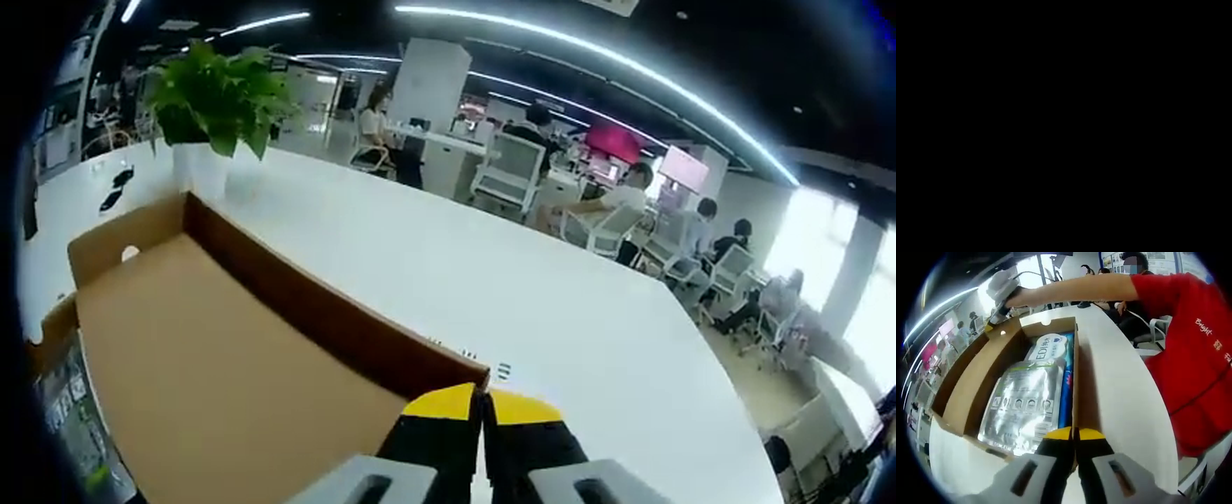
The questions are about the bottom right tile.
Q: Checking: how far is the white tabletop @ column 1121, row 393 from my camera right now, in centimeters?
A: about 20 centimeters
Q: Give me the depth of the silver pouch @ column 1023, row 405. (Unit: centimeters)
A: about 14 centimeters
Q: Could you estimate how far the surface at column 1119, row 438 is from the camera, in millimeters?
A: about 150 millimeters
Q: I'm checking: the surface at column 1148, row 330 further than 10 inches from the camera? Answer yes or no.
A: yes
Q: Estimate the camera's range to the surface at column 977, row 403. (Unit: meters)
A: about 0.13 meters
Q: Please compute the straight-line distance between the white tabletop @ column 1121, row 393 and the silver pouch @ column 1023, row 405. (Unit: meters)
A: about 0.18 meters
